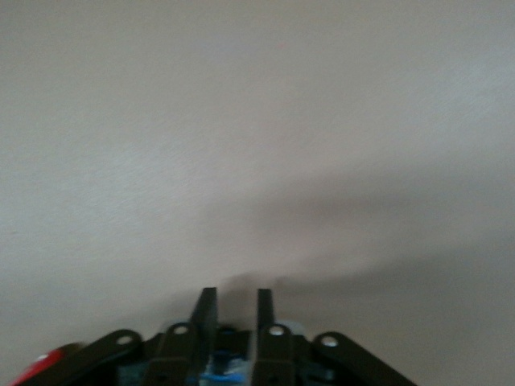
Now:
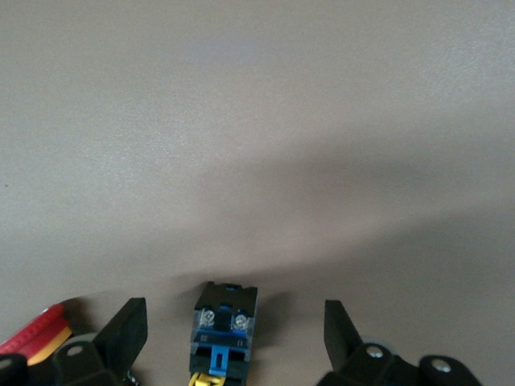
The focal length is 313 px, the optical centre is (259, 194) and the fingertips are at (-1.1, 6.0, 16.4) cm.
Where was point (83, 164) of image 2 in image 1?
[89, 212]
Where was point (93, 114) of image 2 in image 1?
[102, 166]
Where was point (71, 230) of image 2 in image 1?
[73, 275]
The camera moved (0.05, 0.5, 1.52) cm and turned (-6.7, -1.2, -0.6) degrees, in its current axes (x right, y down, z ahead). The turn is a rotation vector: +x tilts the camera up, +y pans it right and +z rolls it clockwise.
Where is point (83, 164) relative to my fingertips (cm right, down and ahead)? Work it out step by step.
In image 1: (89, 212)
Lens distortion: small
With the camera's turn undone = (89, 212) rotated by (6.7, 1.2, 0.6) degrees = (97, 174)
Disparity in x = 97 - 83 = 14 px
Pixels from centre = 97 - 259 = -162 px
Depth = (focal length · move right - pixels from centre · move ahead) / disparity = (313 · 0.05 - (-162) · 1.52) / 14 = (15.65 - (-246.24)) / 14 = 261.89 / 14 = 18.7 cm
Right of the camera ≈ -10.7 cm
Down from the camera ≈ -1.8 cm
Offset = (right, down, depth) - fingertips = (-10.7, -1.8, 18.7) - (-1.1, 6.0, 16.4) = (-9.6, -7.8, 2.3) cm
If I closed now, would that point be between the fingertips? no
